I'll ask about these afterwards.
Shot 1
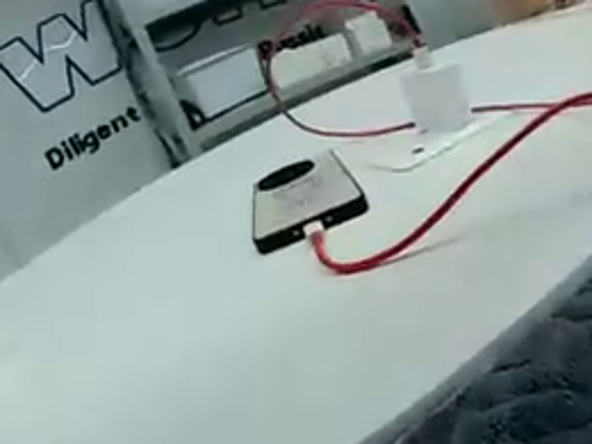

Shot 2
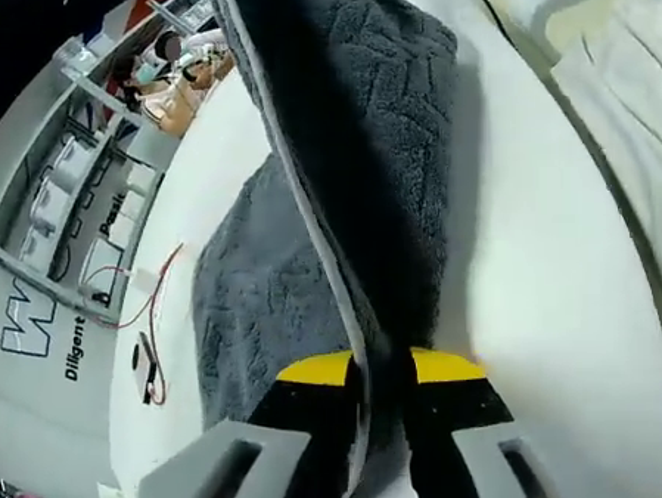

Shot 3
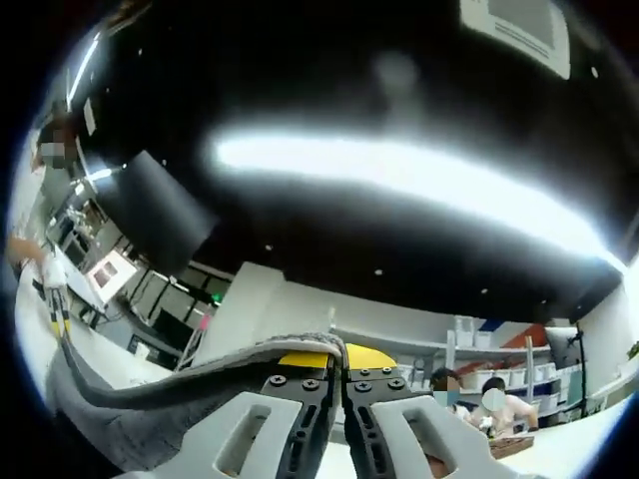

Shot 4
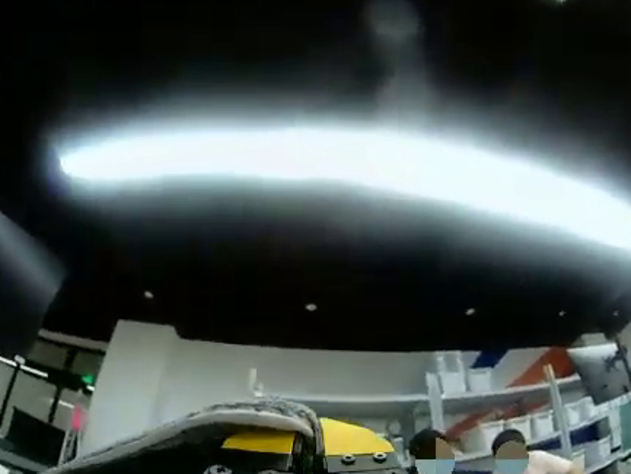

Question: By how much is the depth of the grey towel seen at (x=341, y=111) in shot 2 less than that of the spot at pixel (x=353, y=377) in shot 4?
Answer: 2788 mm

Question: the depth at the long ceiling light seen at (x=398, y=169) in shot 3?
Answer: about 1540 mm

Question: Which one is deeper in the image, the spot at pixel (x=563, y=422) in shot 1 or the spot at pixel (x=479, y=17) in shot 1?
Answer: the spot at pixel (x=479, y=17) in shot 1

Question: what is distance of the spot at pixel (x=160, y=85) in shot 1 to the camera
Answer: about 1838 mm

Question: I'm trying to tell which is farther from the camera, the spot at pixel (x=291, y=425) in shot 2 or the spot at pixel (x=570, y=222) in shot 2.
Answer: the spot at pixel (x=570, y=222) in shot 2

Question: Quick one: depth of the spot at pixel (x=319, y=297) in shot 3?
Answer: about 3173 mm

